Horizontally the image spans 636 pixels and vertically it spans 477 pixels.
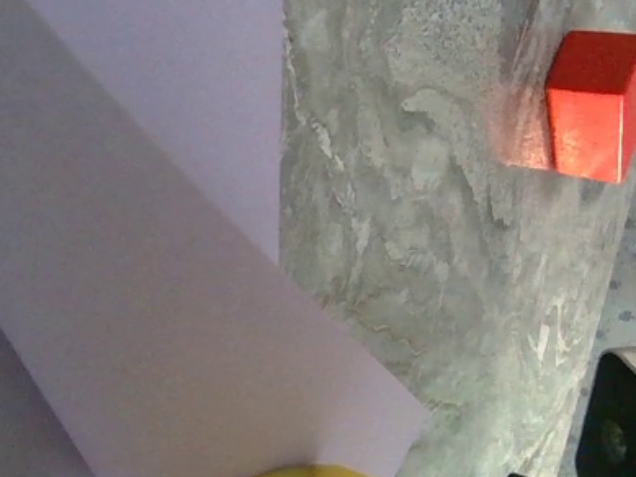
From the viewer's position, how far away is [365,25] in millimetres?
135

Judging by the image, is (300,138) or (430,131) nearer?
(300,138)

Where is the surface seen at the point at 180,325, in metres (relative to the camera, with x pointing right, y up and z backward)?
(-0.017, -0.011, -0.080)

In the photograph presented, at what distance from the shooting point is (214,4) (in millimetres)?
96

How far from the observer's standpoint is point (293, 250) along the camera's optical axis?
0.429 ft

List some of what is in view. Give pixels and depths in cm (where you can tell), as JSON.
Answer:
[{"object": "paper", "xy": [94, 244]}, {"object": "small red block", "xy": [594, 103], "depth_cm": 25.1}]

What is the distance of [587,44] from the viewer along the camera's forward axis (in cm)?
25.6

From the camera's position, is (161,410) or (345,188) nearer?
(161,410)

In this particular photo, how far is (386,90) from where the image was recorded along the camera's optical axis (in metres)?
0.149

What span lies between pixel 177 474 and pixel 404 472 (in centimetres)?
15.5

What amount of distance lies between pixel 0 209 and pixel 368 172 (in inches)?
3.71

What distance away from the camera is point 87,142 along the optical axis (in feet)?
0.240

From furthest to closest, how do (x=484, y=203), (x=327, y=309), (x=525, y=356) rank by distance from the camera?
1. (x=525, y=356)
2. (x=484, y=203)
3. (x=327, y=309)

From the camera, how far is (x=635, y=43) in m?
0.247

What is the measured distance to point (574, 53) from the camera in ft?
0.842

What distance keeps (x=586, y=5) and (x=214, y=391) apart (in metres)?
0.264

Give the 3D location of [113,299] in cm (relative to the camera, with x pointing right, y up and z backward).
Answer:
(-2.5, -0.7, -7.7)

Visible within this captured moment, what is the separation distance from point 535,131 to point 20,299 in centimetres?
22.8
